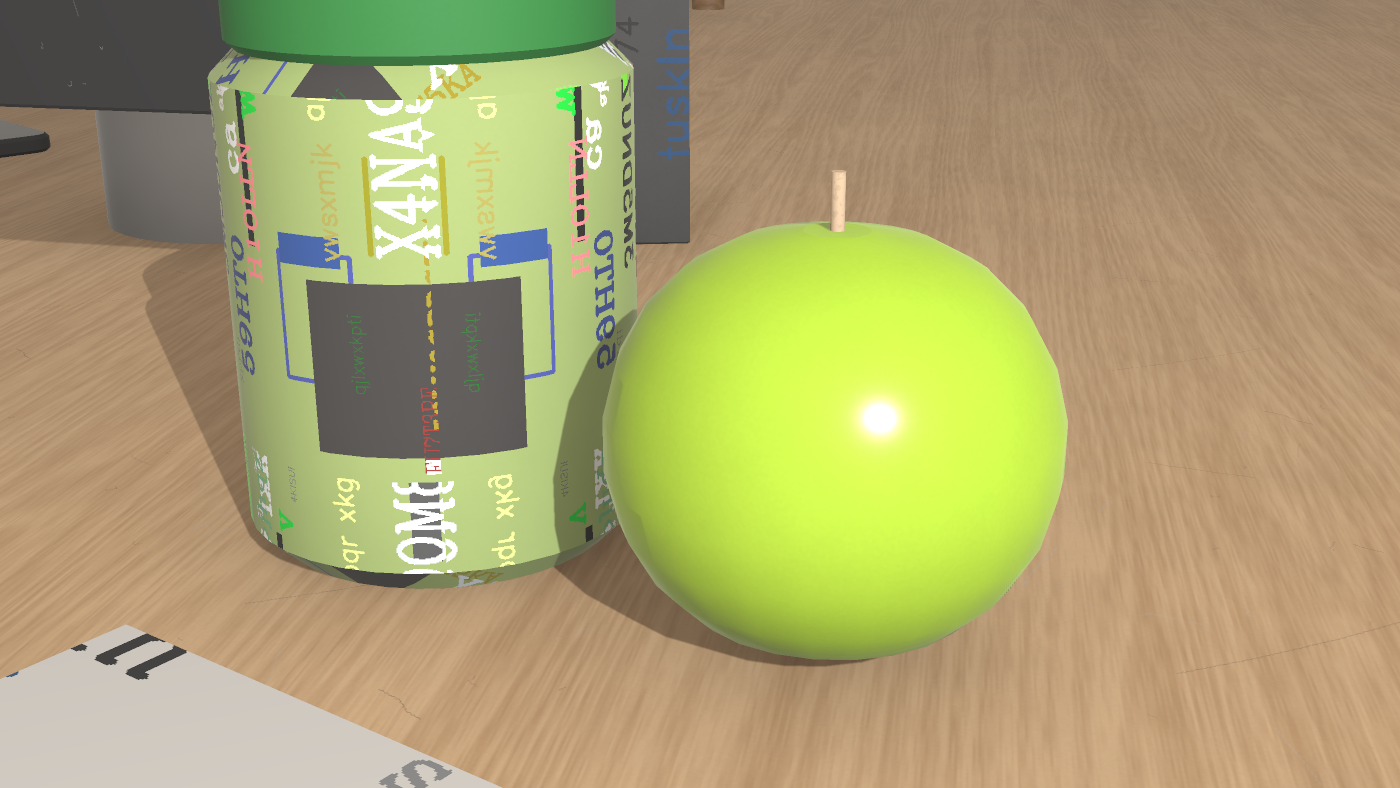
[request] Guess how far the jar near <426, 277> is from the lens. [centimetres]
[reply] Depth: 29.3 centimeters.
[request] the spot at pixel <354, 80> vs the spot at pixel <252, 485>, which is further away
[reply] The spot at pixel <252, 485> is further.
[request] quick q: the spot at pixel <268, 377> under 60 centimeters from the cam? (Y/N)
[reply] Y.
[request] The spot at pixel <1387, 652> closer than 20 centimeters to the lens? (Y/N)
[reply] N.
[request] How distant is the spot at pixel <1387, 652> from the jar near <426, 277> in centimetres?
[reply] Approximately 18.6 centimeters.
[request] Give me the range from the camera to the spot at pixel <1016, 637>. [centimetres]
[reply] 29.9 centimeters, roughly.
